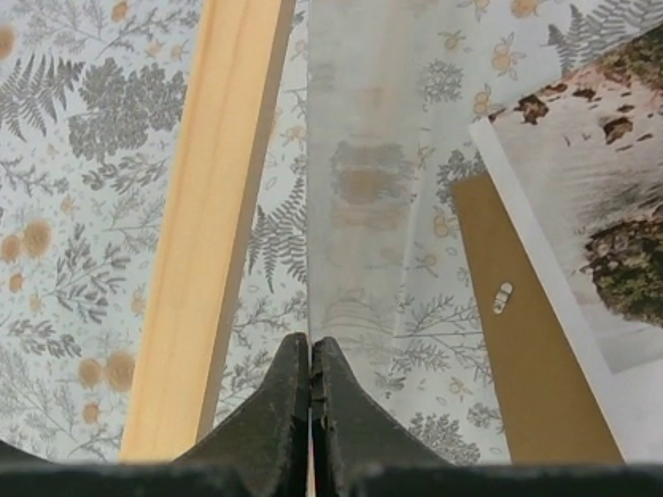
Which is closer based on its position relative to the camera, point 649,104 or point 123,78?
point 649,104

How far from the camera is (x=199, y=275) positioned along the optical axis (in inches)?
6.38

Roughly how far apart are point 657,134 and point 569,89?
66 mm

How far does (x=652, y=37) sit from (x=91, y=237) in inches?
20.19

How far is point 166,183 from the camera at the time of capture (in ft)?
1.93

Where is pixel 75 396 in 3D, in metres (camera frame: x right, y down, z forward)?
(-0.255, 0.147, 0.607)

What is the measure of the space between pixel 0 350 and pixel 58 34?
347 millimetres

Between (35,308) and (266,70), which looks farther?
(35,308)

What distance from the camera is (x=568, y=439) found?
0.42 m

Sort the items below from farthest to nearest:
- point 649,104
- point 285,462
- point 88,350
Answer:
1. point 88,350
2. point 649,104
3. point 285,462

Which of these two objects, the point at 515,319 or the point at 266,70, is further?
the point at 515,319

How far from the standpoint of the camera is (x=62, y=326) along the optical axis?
0.62 metres

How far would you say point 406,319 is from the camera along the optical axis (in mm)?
479

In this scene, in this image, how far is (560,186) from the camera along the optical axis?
44.0 cm

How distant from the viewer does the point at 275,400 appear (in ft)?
0.33

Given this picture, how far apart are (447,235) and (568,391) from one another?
140 millimetres

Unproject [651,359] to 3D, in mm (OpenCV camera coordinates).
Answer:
(208, 73, 405)

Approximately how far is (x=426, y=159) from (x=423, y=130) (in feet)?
0.07

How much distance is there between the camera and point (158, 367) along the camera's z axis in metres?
0.16

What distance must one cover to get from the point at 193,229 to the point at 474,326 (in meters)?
0.33

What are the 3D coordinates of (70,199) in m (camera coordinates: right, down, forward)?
(-0.269, -0.050, 0.637)

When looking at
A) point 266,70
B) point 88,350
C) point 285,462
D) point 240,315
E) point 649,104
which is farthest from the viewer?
point 88,350

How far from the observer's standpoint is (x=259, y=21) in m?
0.16
